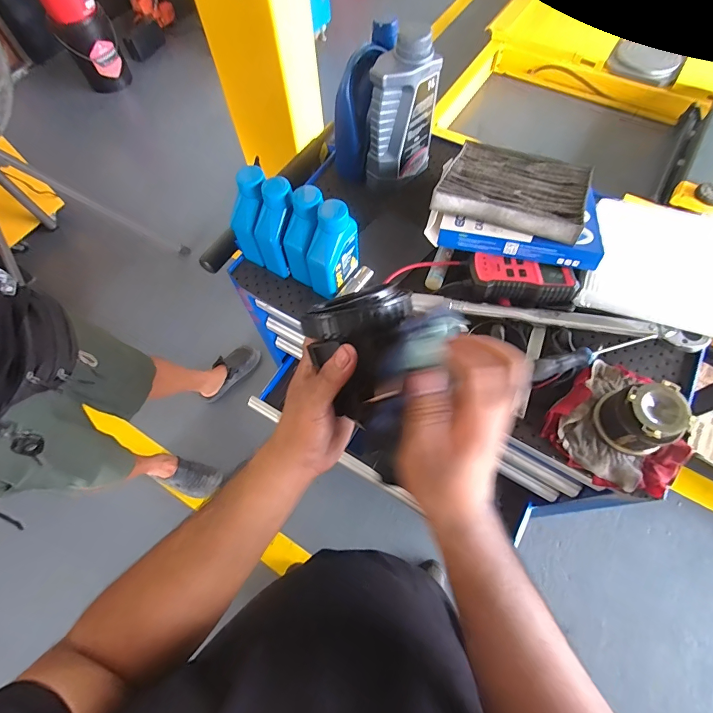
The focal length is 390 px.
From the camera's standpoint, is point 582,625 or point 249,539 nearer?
point 249,539

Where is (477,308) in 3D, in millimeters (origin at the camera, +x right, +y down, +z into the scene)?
(176, -71, 565)

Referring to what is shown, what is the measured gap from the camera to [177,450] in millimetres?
1517

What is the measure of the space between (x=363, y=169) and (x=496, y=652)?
0.701 m

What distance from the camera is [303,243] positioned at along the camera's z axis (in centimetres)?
54.8

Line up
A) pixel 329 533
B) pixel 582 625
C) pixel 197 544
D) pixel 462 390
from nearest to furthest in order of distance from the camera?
pixel 462 390 < pixel 197 544 < pixel 329 533 < pixel 582 625

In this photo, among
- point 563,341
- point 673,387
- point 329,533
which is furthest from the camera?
point 329,533

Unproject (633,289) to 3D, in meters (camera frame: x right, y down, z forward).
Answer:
(0.418, -0.102, 0.584)

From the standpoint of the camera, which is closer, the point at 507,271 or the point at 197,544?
the point at 197,544

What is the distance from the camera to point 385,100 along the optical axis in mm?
581

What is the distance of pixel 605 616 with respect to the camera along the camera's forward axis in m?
1.195

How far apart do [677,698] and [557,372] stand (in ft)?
4.447

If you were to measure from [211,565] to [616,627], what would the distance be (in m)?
1.417

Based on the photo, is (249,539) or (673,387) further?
(673,387)

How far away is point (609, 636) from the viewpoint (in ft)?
3.854

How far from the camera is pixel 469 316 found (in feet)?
1.839

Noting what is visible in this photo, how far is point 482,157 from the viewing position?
654 mm

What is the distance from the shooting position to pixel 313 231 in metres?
0.535

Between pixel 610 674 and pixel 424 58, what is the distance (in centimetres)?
164.1

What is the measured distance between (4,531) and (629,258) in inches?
84.76

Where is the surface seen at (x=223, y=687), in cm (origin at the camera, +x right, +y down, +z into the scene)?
(-8.3, 20.6, 24.0)

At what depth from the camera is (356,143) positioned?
66.9 cm

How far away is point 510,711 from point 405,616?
17.6cm
